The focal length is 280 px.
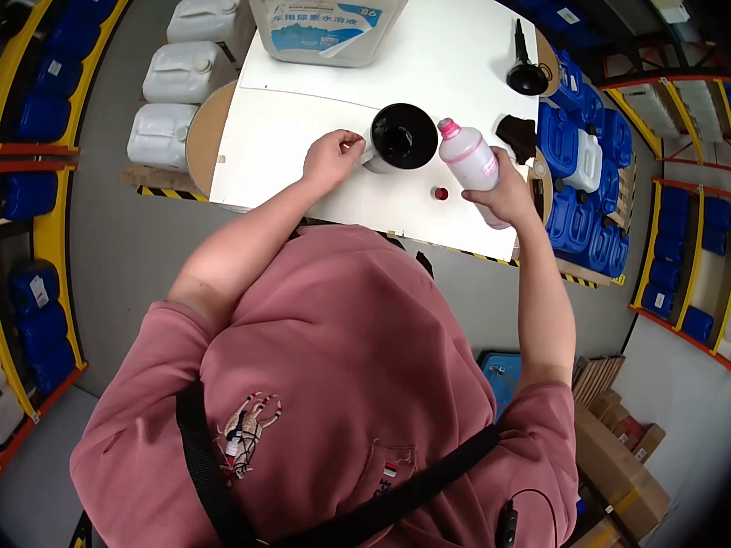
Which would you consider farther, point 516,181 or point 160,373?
point 516,181

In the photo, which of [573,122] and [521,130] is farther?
[573,122]

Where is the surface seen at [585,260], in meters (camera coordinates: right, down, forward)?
(1.197, -0.063, 1.179)

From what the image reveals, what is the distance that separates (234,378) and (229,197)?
3.717 feet

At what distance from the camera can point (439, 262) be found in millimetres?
1649

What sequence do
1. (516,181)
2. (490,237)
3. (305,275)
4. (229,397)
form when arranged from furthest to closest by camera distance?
1. (490,237)
2. (516,181)
3. (305,275)
4. (229,397)

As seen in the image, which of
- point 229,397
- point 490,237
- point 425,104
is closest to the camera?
point 229,397

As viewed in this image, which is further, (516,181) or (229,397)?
(516,181)

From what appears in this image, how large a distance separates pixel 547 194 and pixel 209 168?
1049 mm

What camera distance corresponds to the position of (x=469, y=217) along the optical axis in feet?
2.470

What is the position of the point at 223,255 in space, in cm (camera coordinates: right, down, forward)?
(-16.6, -2.1, 30.0)

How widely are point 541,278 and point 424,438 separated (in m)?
0.285

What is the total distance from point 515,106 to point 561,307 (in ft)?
2.328

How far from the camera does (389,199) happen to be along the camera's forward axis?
700mm

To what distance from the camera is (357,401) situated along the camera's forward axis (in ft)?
0.606

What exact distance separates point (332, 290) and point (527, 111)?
2.917 ft

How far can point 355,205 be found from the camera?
2.252 feet

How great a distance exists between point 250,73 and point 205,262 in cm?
57.7

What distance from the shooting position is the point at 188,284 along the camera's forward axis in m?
0.258

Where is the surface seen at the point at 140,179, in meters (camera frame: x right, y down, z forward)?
(-1.140, -0.482, 1.028)

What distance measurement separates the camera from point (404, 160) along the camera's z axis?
55.2 centimetres

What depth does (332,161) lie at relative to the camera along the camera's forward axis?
41.2 cm

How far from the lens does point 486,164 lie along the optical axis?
0.398 meters
